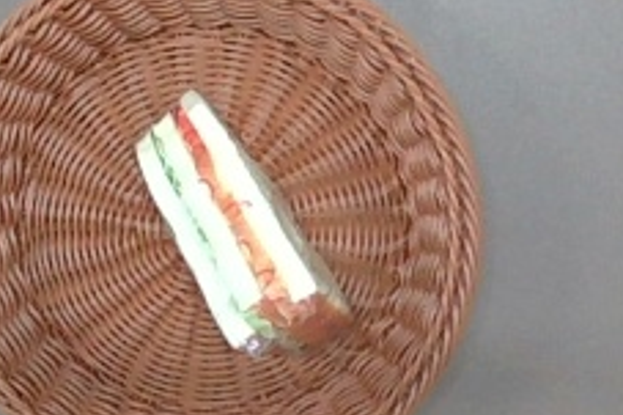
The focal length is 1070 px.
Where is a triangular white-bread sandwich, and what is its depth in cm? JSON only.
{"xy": [270, 287], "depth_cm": 50.1}
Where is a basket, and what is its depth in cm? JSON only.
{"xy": [80, 325], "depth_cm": 61.6}
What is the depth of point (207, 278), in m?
0.52
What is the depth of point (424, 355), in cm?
57.6
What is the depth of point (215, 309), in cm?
51.6
